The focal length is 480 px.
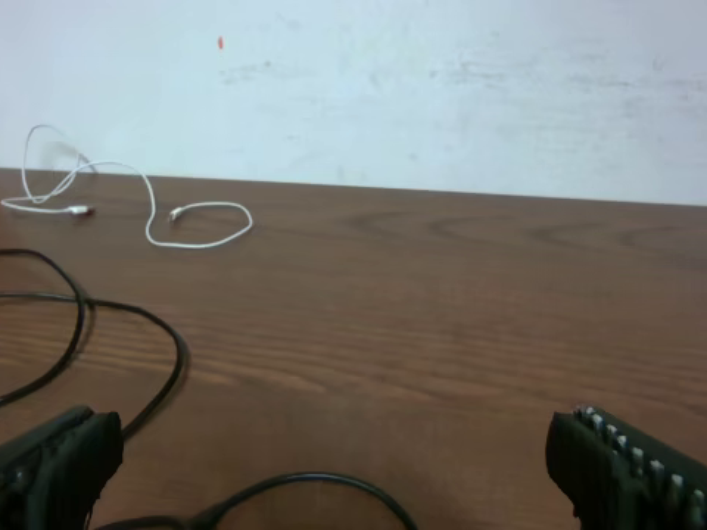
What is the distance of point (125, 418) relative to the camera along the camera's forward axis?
0.294 m

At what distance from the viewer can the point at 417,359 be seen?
351 mm

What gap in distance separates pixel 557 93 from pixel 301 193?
0.317 meters

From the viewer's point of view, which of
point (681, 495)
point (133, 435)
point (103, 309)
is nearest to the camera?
point (681, 495)

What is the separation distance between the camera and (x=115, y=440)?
8.9 cm

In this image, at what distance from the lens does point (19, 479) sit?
64 millimetres

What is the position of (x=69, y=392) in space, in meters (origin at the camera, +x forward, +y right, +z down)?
(0.310, -0.189, 0.085)

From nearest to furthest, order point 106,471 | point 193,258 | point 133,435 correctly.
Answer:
point 106,471 < point 133,435 < point 193,258

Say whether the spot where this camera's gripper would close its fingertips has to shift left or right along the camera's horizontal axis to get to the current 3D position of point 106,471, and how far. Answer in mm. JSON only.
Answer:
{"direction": "left", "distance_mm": 42}

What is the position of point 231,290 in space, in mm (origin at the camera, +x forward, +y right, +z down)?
(415, -106, 22)

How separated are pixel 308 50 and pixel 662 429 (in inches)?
19.14

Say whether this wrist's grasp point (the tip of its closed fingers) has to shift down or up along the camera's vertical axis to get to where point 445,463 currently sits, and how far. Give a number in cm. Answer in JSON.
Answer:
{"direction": "down", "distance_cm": 8.1}

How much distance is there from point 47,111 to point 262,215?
32.5cm

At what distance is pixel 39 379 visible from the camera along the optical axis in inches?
12.28

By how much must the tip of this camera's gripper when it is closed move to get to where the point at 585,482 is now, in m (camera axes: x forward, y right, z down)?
(-0.012, 0.044, 0.004)

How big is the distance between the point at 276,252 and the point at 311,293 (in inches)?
3.08

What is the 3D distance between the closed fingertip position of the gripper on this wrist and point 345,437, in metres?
0.208

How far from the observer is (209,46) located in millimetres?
545

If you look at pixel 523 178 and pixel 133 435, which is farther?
pixel 523 178

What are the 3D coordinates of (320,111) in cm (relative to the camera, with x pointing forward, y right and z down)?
(57.4, -4.0, -18.5)

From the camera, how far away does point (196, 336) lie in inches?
14.27

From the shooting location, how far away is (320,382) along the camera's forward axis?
0.328 m

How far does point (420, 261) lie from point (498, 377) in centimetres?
15.8

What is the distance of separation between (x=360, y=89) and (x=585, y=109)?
0.260 meters

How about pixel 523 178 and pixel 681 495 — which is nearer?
pixel 681 495

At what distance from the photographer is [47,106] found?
59.2 centimetres
